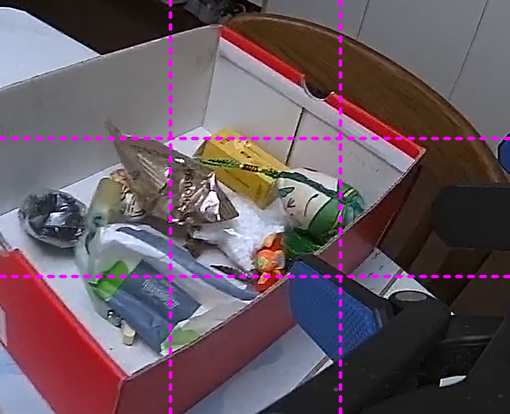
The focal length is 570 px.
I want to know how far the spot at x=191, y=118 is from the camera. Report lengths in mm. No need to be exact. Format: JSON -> {"value_mm": 527}
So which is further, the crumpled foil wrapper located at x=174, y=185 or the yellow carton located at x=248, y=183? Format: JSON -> {"value": "yellow carton"}
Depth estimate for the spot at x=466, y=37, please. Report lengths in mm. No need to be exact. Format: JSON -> {"value_mm": 1799}
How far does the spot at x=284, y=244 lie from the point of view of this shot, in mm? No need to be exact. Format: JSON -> {"value_mm": 419}
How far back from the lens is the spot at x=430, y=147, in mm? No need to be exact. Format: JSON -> {"value_mm": 659}
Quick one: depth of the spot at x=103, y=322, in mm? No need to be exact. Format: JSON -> {"value_mm": 364}
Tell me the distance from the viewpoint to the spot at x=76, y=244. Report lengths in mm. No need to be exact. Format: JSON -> {"value_mm": 378}
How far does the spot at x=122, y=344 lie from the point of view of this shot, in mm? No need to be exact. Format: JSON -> {"value_mm": 356}
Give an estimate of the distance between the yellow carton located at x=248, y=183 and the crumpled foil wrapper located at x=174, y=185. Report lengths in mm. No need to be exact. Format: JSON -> {"value_mm": 102}
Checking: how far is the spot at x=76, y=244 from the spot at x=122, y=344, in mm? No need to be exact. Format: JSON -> {"value_mm": 77}
